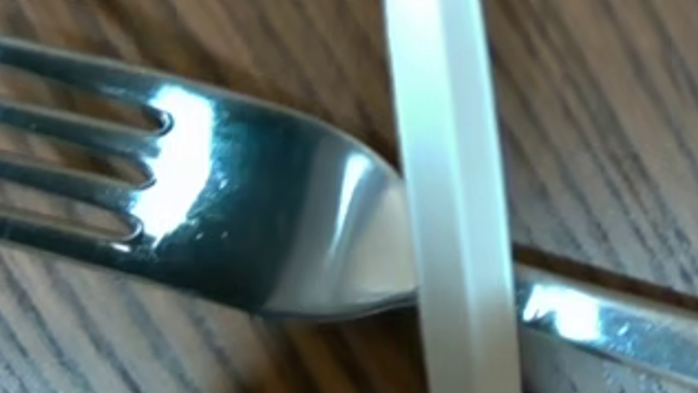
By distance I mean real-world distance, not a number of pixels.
Question: how far away is pixel (637, 349) from pixel (266, 206)
Answer: 5.2 cm

Question: How much distance separates the camera from pixel (62, 87)?
Answer: 9.3 cm

Question: Distance of pixel (688, 144) from the lens?
Answer: 9.1 cm

Question: please estimate depth for pixel (40, 285)
Answer: 9.5 cm

